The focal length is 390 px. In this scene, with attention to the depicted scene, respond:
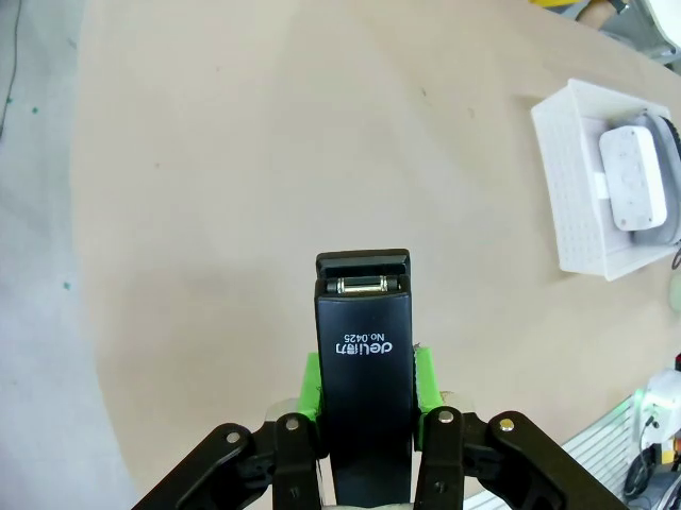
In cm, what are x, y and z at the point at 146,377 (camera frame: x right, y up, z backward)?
(-15.2, -9.2, -26.7)

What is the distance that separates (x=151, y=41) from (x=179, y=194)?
14.3cm

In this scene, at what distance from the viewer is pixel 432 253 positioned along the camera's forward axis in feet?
1.137

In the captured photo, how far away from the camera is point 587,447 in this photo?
624mm

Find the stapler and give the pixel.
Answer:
(362,404)

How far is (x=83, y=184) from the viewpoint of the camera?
253 millimetres

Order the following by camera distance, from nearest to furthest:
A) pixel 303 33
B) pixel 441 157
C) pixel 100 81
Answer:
pixel 100 81 < pixel 303 33 < pixel 441 157

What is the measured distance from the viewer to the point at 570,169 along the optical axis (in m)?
0.359

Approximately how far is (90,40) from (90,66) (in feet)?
0.093

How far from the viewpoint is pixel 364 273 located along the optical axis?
0.115 m

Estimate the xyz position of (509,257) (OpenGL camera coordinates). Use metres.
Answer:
(0.174, 0.003, -0.376)

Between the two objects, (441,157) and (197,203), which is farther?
(441,157)

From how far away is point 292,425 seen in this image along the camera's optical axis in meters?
0.103

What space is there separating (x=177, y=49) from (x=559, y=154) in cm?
39.7

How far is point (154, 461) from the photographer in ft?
0.870

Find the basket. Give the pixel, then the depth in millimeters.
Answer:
(575,213), 366 millimeters

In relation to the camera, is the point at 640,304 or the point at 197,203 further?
the point at 640,304

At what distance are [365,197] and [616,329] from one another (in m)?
0.415

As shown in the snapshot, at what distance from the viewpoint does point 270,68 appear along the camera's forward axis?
30.1cm
